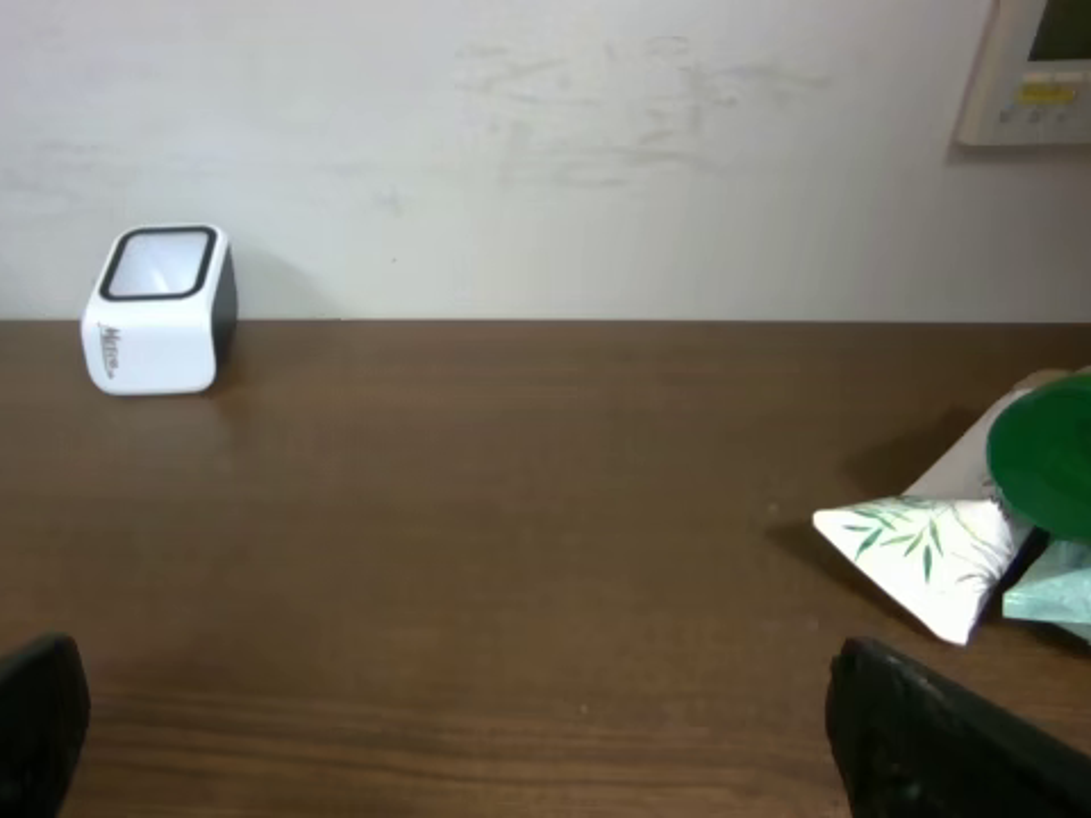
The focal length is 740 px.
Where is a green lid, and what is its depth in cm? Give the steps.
Position in the image: (1087, 435)
Opposite edges: (1085, 373), (1085, 539)
Span in the image = 539 - 373 = 166 px
Real span ~ 7.1 cm
Depth = focal length * real span / span in the image = 740 * 7.1 / 166 = 31.7 cm
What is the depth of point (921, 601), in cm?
31.6
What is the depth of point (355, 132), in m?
0.568
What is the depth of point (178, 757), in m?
0.276
